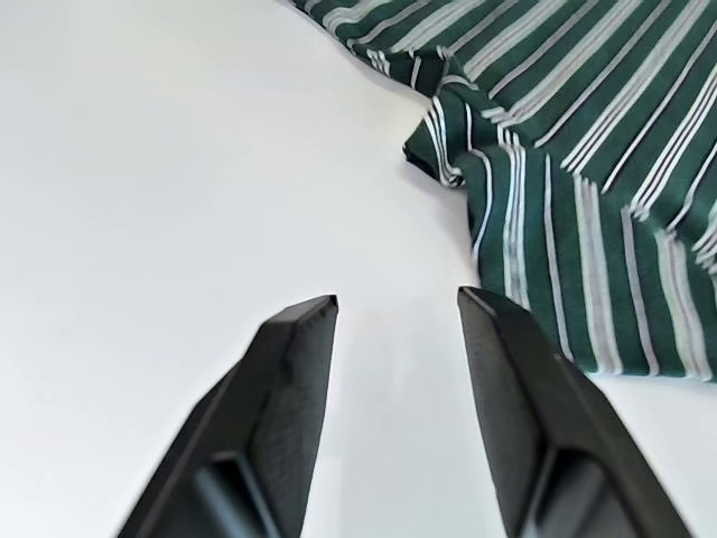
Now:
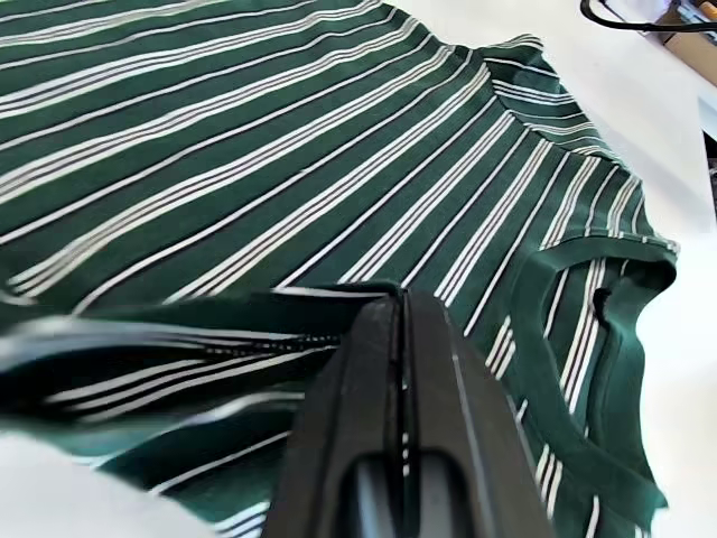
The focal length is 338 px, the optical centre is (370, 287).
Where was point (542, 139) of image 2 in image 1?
out of view
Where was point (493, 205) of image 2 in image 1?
out of view
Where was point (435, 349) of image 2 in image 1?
on the gripper
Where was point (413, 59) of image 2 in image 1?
out of view
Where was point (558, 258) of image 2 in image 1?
out of view
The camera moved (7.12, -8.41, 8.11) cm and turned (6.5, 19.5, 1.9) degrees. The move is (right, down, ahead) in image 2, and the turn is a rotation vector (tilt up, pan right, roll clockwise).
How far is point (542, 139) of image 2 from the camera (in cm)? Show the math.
Same point in image 1: out of view, so can't triangulate
Depth ≈ 29.1 cm
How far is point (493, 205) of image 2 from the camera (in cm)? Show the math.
Same point in image 1: out of view, so can't triangulate
Depth ≈ 21.2 cm
